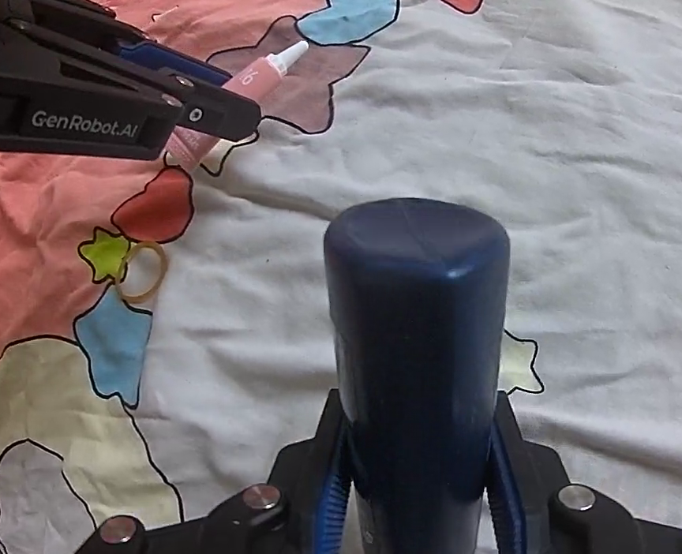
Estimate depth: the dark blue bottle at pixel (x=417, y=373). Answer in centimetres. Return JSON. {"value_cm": 7.4}
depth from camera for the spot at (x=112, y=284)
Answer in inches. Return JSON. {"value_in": 9.1}
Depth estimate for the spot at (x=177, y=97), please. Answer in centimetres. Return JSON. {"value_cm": 14.6}
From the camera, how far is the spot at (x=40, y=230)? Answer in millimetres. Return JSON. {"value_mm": 253}
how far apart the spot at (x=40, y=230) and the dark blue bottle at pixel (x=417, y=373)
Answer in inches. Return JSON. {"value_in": 10.6}
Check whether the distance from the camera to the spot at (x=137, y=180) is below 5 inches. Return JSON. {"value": false}
